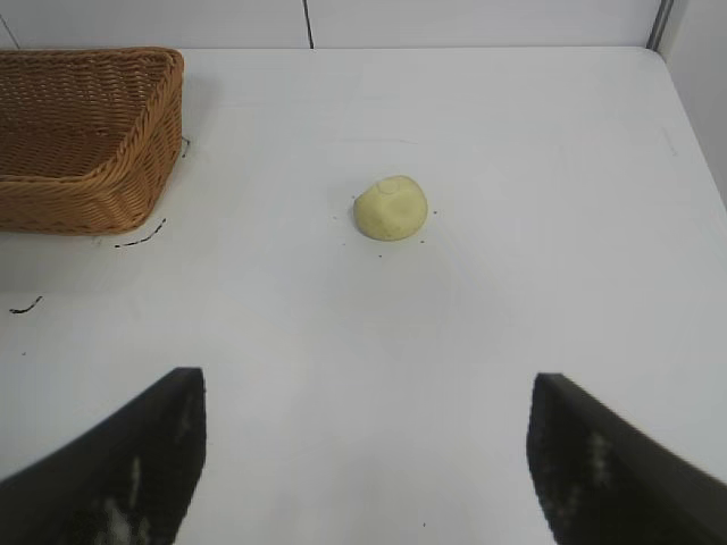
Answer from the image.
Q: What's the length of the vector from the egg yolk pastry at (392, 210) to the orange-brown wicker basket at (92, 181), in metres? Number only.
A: 0.229
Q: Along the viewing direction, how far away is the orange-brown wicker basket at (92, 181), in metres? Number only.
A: 0.436
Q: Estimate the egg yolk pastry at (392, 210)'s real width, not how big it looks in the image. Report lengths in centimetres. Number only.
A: 6.4
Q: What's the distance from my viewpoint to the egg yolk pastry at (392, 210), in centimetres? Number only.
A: 47.8
